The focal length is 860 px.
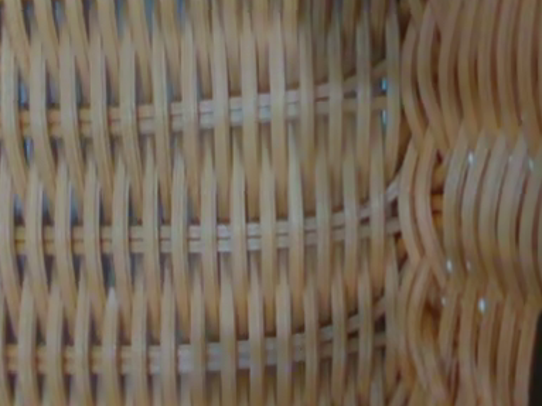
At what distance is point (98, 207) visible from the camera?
180 millimetres

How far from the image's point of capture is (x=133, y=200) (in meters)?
0.18

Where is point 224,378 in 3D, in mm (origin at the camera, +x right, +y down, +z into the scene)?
(-10, 36, 182)

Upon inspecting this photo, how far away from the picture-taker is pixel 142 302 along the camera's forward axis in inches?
7.15

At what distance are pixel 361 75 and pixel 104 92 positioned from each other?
0.169 feet

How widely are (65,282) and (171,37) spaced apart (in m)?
0.06

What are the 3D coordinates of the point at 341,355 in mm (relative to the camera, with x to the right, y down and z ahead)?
(14, 31, 177)

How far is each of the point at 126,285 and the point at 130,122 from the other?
34mm

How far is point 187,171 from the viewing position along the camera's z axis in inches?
6.92

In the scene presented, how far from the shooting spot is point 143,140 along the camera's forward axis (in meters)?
0.18

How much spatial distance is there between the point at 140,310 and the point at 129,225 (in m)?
0.02

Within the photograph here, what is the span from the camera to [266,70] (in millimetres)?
170

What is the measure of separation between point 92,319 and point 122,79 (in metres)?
0.05

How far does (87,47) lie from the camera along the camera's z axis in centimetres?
17.3

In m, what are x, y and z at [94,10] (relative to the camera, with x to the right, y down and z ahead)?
(-0.035, -0.038, 0.172)

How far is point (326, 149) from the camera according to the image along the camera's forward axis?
0.560 ft

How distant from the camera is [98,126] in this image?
0.574ft

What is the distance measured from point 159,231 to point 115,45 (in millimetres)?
38
